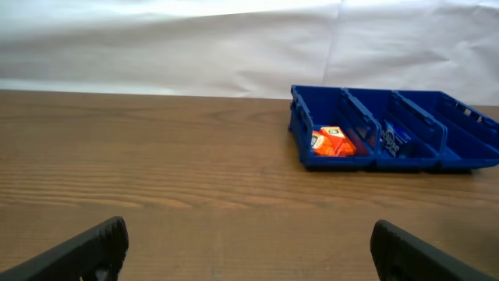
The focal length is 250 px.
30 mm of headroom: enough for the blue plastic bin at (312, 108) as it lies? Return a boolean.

False

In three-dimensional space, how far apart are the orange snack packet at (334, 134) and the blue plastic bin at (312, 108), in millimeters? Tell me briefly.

103 mm or so.

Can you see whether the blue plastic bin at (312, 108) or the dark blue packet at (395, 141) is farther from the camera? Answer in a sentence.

The blue plastic bin, it's more distant.

